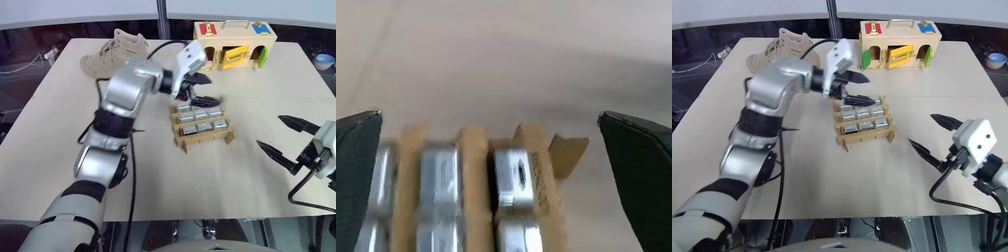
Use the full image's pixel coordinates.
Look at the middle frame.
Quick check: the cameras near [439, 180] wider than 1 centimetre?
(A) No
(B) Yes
B
